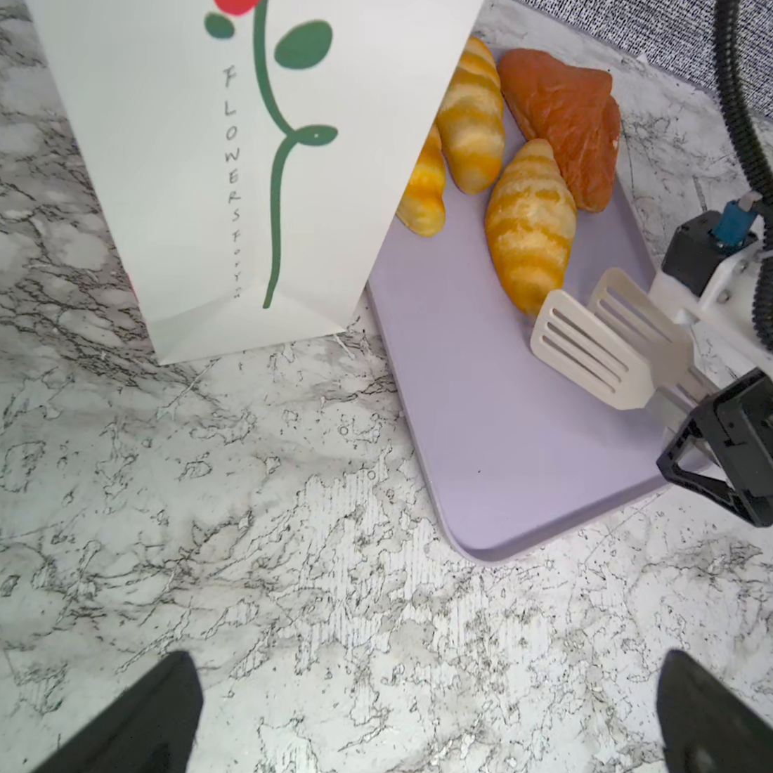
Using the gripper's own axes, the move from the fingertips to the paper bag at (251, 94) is 0.048 metres to the left, 0.102 metres up and 0.100 metres forward.
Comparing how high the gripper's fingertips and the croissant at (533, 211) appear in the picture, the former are lower.
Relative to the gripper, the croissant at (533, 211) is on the right.
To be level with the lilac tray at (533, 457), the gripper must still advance 0.222 metres.
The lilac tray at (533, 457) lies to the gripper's right.
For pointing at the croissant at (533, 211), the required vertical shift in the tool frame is up.
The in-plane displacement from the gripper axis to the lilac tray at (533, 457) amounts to 0.080 metres to the right and 0.092 metres down.
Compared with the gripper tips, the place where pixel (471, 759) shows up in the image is lower.
